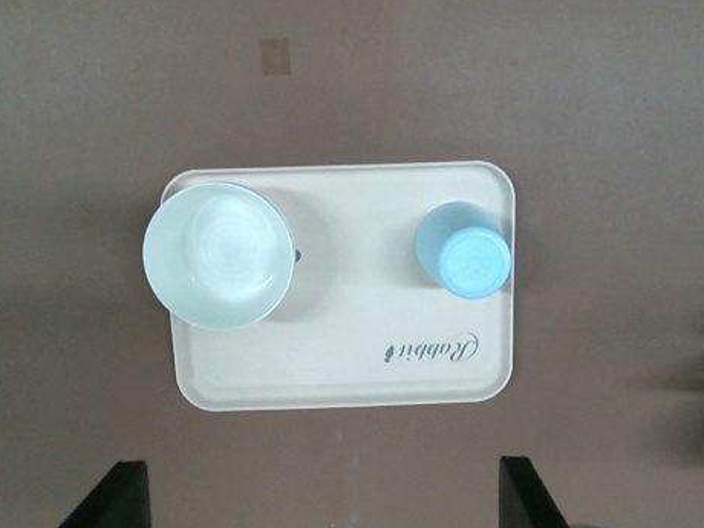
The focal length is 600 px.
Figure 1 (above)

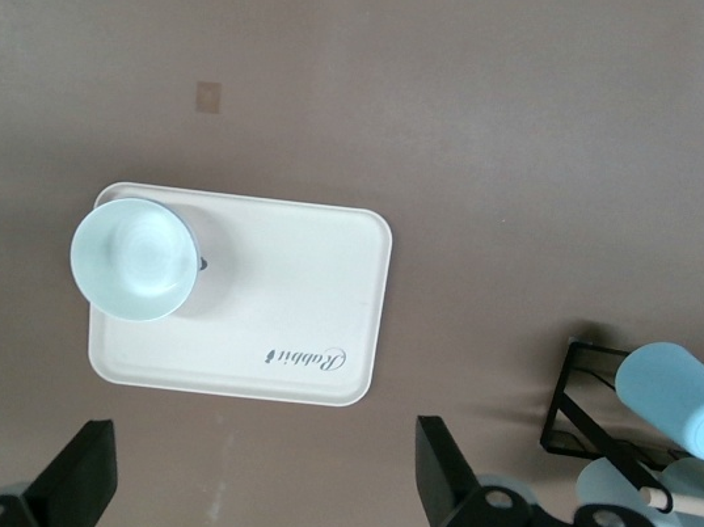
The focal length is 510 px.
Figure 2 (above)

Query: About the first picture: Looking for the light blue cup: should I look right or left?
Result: right
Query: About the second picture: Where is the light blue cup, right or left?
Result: left
